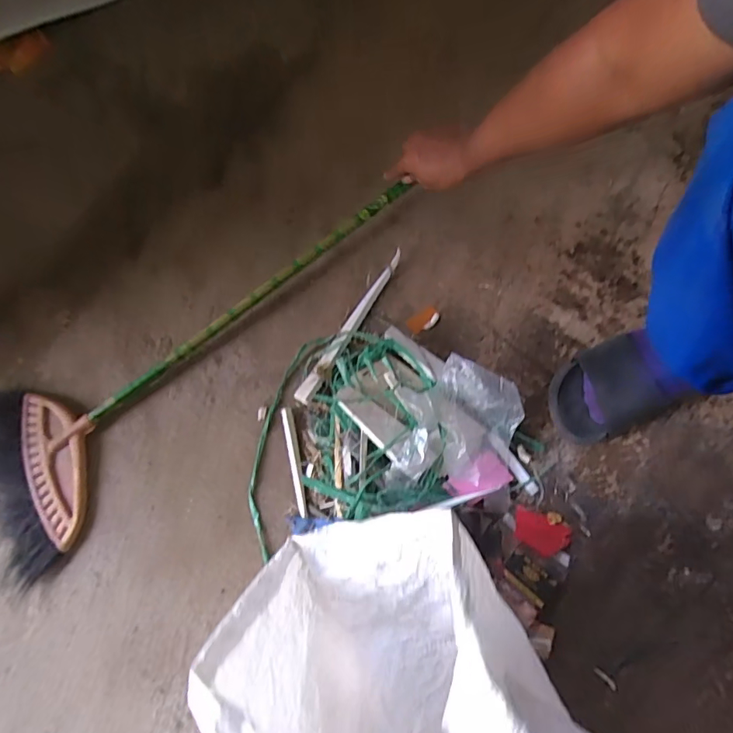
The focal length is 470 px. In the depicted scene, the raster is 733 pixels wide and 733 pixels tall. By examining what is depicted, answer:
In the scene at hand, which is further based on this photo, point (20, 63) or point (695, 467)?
point (20, 63)

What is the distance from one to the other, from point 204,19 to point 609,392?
0.891 metres

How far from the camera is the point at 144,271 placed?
745 mm

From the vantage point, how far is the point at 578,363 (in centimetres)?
63.9

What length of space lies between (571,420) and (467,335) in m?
0.186

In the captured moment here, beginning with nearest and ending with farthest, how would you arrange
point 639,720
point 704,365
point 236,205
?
point 704,365 < point 639,720 < point 236,205

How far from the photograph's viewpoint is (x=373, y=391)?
660mm

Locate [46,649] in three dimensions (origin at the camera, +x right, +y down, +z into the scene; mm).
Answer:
(-405, 358, 589)

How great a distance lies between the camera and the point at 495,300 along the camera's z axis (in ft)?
2.343

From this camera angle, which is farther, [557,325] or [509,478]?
[557,325]

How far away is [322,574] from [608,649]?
14.31 inches

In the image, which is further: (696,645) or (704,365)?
(696,645)

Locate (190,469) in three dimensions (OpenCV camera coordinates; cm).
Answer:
(-24.7, 14.4, 65.3)

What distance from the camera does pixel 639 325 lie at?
0.683 meters

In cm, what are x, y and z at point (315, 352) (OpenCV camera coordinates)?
(-7.6, -2.0, 69.2)

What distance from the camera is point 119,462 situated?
662 millimetres

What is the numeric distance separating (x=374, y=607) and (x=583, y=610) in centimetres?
26.7

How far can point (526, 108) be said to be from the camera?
0.429m

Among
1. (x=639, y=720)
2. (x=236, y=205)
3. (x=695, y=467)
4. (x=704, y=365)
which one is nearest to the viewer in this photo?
(x=704, y=365)

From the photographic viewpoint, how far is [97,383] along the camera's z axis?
27.18 inches

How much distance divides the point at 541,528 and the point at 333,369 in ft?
1.153

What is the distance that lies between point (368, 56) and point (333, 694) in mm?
1197

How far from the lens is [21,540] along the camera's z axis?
2.015 feet
